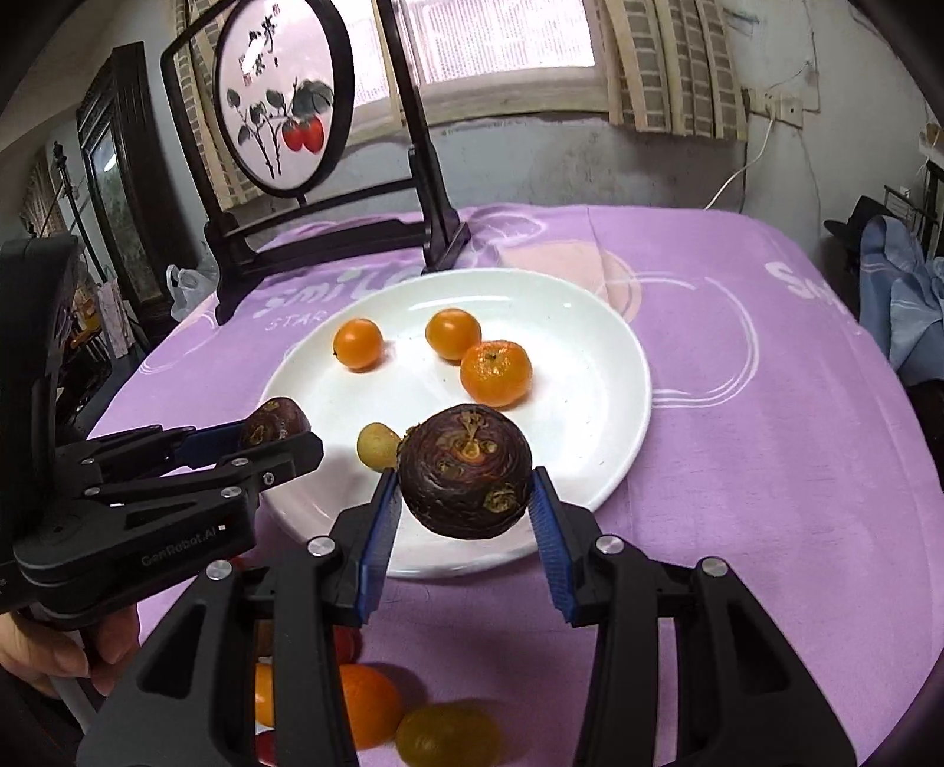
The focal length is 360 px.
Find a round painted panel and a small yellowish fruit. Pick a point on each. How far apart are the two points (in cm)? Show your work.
Round painted panel: at (284, 101), depth ≈ 26.6 cm
Small yellowish fruit: at (378, 446), depth ≈ 19.0 cm
Gap in the image plane ≈ 37.5 cm
Depth gap = 26.6 − 19.0 = 7.6 cm
Distance = √(gap in the image plane² + depth gap²) = √(37.5² + 7.6²) = 38.3 cm
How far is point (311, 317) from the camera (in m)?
0.35
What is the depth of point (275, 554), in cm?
17.6
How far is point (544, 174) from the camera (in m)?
0.83
